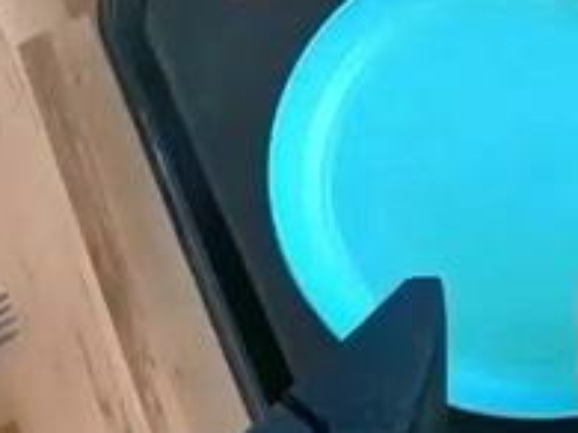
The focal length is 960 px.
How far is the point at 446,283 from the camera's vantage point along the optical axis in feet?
1.533

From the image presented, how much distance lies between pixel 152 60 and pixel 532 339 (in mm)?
261

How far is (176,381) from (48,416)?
2.51 inches

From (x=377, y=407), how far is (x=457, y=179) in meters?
0.423

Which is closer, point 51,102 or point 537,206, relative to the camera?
point 537,206

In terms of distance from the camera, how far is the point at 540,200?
1.554 ft

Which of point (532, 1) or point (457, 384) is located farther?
point (532, 1)

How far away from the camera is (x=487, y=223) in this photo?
0.475 meters

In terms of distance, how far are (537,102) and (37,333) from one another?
282mm

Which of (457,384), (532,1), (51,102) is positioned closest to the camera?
(457,384)

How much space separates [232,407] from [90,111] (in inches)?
7.43

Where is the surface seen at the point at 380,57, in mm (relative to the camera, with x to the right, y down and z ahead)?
(50, -85, 510)

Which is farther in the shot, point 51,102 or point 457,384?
point 51,102

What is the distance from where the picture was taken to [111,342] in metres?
0.501

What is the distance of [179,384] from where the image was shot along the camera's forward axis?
1.593 feet

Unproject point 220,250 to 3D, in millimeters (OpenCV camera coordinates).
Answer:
(-32, 17, 501)

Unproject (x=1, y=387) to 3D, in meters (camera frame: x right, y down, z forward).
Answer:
(-0.139, 0.083, 0.505)

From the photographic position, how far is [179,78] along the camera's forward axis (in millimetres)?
547

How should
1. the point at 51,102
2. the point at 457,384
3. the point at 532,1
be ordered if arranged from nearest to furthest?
the point at 457,384
the point at 532,1
the point at 51,102

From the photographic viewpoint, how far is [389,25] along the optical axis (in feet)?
1.671

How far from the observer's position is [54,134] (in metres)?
0.554

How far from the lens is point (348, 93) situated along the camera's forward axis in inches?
19.91

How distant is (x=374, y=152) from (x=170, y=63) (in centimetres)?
13.2
